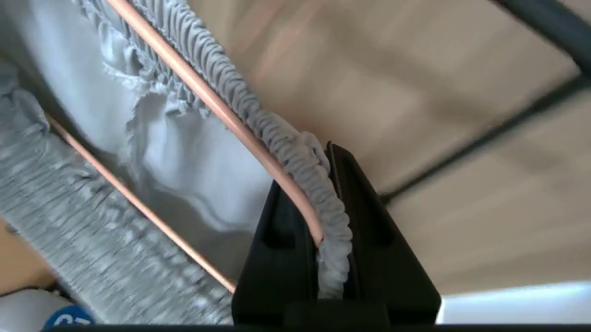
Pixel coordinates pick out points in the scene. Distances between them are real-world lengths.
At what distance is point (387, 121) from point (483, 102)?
191 mm

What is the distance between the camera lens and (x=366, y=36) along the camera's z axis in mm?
547

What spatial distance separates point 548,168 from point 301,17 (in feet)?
2.099

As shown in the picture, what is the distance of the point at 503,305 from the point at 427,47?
39.92 inches

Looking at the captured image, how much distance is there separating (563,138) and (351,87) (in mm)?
441

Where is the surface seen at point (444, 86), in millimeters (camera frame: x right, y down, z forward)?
(292, -159, 580)

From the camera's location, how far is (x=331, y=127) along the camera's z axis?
0.768m

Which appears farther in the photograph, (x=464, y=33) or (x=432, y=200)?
(x=432, y=200)

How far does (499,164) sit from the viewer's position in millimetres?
710

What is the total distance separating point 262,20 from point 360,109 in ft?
0.924

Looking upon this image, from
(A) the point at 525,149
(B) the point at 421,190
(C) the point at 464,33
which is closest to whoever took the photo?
(C) the point at 464,33

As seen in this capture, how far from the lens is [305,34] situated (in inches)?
22.91

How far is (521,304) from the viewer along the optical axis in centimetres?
101.1

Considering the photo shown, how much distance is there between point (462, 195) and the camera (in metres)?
0.840

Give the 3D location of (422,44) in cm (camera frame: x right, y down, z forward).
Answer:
(22.7, -21.8, 52.7)

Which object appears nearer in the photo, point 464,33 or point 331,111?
point 464,33

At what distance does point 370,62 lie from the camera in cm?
58.6

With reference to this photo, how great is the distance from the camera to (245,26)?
60.4 cm

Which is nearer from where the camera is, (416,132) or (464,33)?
(464,33)

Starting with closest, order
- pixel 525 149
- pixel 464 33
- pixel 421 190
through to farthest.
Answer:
pixel 464 33, pixel 525 149, pixel 421 190

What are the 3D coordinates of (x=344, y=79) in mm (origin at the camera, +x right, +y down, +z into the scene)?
(109, -187, 637)

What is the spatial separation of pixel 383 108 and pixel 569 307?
0.862m

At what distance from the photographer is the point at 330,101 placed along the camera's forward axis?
700 mm
